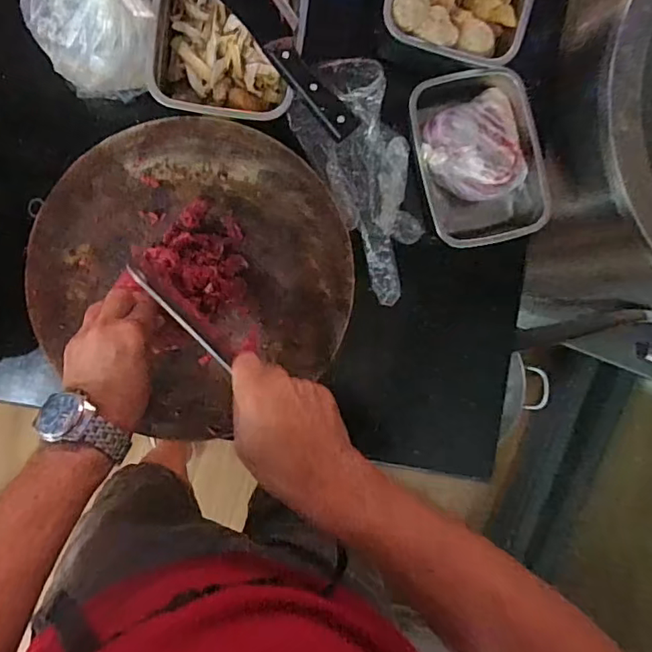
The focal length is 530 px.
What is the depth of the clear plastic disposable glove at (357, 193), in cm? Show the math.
Endpoints: (319, 63), (398, 300)
Physical size ≈ 28.2 cm
Apparent size = sqrt((398 - 319)^2 + (300 - 63)^2) = 250 px
Depth = focal length * physical size / apparent size = 530 * 28.2 / 250 = 59.8 cm
